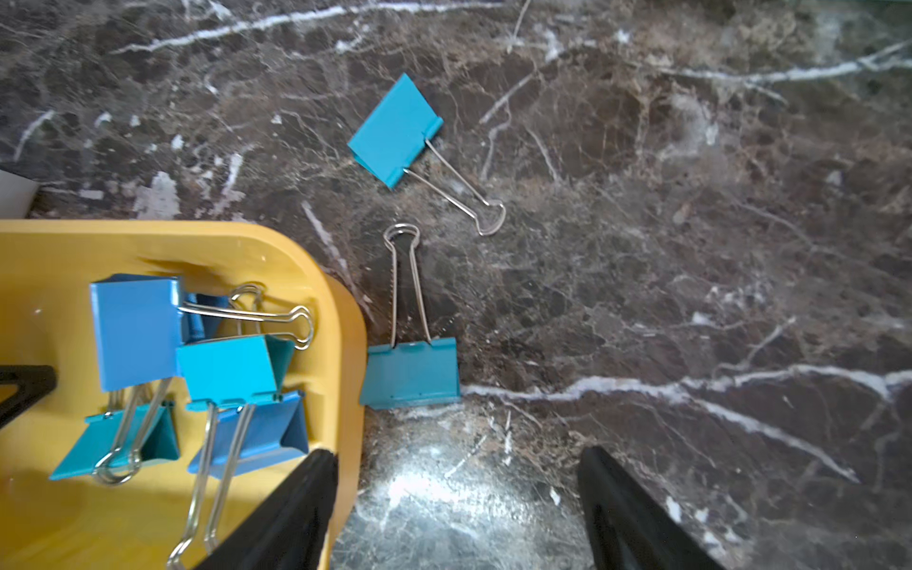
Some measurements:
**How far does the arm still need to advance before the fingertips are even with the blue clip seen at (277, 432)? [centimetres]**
4.8 centimetres

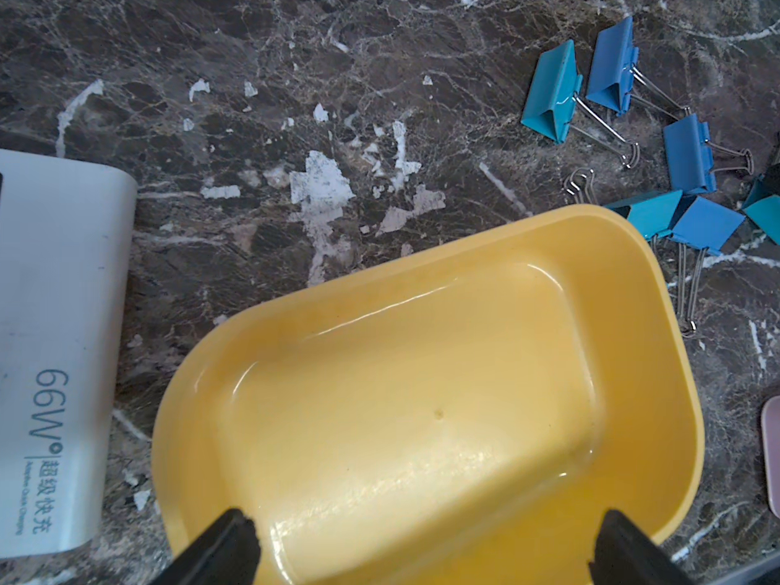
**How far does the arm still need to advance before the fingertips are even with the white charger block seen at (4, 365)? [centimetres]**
6.8 centimetres

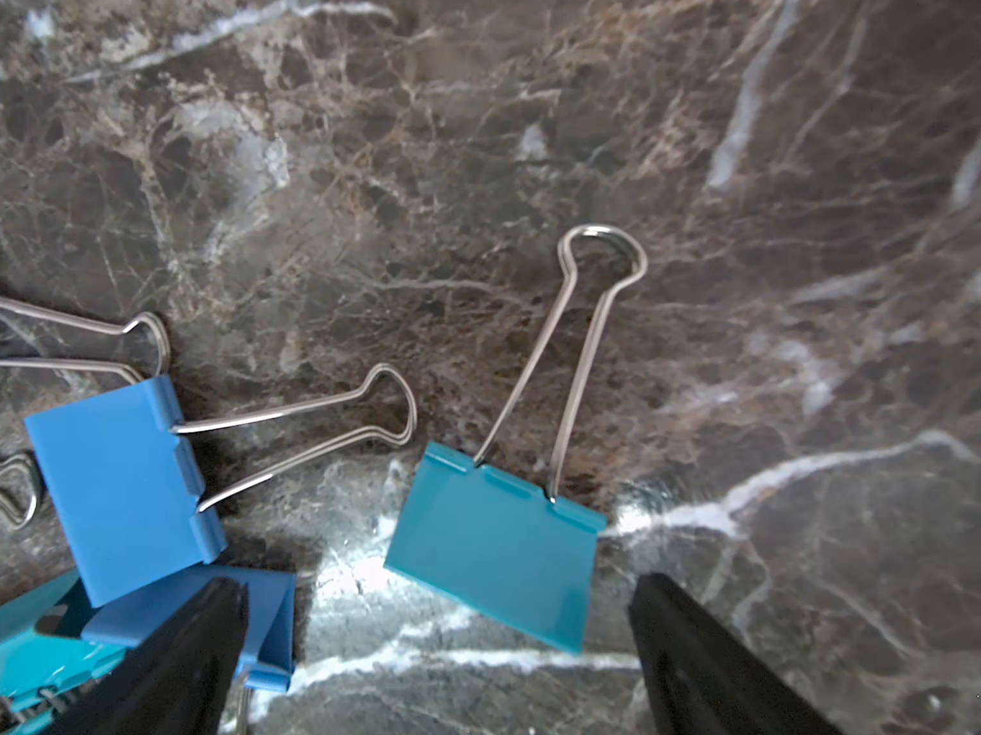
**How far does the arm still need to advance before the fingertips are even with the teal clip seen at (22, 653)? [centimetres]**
1.3 centimetres

